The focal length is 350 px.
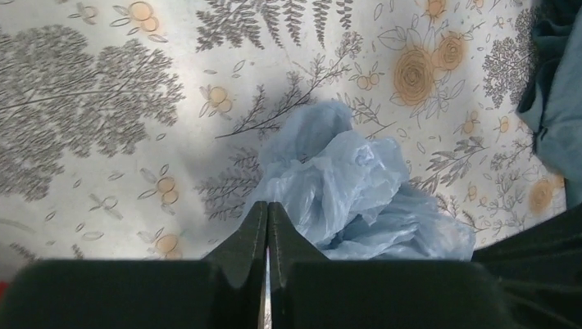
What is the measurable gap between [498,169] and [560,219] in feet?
0.566

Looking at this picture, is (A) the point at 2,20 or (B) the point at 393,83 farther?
(B) the point at 393,83

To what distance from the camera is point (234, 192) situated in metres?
0.222

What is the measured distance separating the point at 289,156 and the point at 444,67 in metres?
0.165

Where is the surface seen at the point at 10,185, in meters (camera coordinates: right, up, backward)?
(-0.140, -0.010, -0.167)

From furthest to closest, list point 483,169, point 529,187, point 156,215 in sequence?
point 529,187 → point 483,169 → point 156,215

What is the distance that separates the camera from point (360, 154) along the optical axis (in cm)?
17.1

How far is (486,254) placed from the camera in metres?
0.193

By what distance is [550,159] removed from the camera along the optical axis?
354 mm

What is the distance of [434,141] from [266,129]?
0.484 ft

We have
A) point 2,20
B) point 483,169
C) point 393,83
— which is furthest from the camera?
point 483,169

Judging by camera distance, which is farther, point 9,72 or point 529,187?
point 529,187

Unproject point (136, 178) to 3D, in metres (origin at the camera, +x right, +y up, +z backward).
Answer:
(-0.087, -0.008, -0.194)

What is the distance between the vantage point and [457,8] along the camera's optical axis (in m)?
0.276

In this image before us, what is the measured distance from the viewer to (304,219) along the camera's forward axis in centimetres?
16.3

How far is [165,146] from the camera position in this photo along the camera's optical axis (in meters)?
0.198

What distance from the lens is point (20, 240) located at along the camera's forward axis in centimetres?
17.4

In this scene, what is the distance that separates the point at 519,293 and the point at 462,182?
144 mm

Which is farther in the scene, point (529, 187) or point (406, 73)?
point (529, 187)

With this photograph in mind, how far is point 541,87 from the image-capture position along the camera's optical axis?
12.81 inches

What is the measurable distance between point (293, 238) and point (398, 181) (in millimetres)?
96

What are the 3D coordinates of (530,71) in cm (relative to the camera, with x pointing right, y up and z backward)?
(21.9, 8.5, -32.9)

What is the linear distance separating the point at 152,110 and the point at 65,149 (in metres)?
0.049
